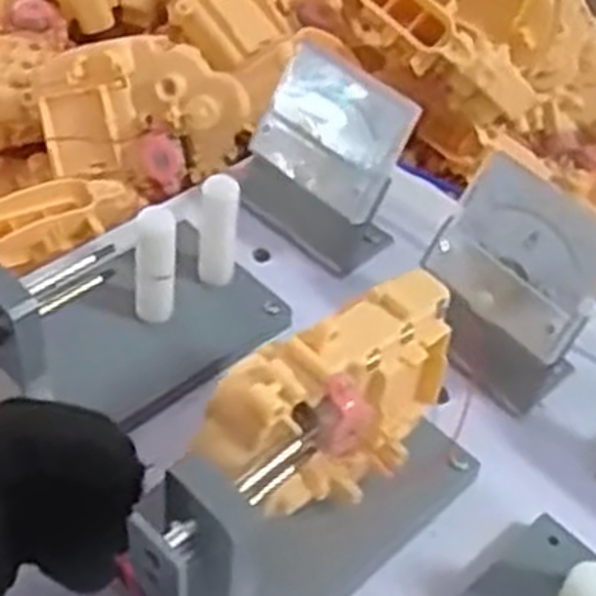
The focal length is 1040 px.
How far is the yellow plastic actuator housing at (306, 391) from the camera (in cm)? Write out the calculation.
Endpoints: (192, 446), (448, 309)
Actual span ≈ 9.1 cm
Span in pixels = √((448 − 192)² + (446 − 309)²) = 290 px
Distance = focal length × actual span ÷ span in pixels = 1040 × 9.1 ÷ 290 = 32.6 cm
